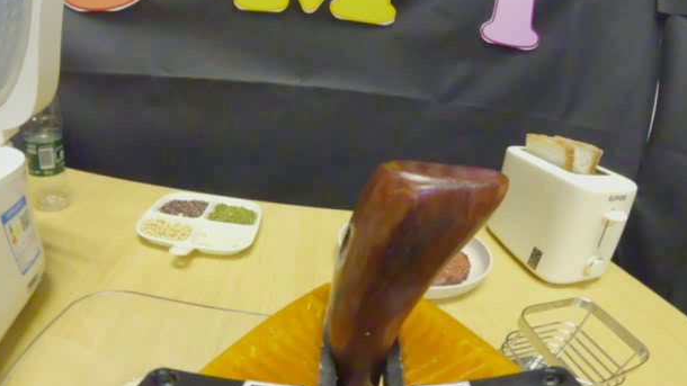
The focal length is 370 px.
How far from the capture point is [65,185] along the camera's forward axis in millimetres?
431

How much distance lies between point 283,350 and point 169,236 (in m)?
0.369

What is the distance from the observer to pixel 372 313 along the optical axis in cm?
8.3

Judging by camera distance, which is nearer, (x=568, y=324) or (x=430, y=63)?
(x=568, y=324)

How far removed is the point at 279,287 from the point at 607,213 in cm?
40.3

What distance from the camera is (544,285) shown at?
416 mm

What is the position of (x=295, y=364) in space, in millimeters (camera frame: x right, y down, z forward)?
(-14, 56, 93)

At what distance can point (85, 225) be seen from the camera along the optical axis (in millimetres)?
408

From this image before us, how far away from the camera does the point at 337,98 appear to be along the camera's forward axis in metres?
0.727

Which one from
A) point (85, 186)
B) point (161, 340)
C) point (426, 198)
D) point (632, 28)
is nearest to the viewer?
point (426, 198)

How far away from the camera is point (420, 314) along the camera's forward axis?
4.77 inches

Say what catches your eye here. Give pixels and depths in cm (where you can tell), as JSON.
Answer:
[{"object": "dark wooden spoon", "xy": [411, 240], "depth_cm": 7.2}, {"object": "wire holder", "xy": [576, 335]}, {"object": "plate", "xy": [476, 274], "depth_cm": 42.4}, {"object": "sectioned dish", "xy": [197, 223], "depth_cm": 46.0}, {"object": "white toaster", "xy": [563, 212], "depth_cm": 38.8}, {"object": "clear shallow tray", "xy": [113, 347]}]

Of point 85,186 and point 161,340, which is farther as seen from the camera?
point 85,186

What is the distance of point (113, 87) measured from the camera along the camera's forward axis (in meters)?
0.621

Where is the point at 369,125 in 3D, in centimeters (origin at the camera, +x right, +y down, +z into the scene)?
(5.7, -16.3, 75.8)

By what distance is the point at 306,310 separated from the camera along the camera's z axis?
126 mm

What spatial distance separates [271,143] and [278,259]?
0.390 metres

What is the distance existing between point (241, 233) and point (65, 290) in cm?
24.6
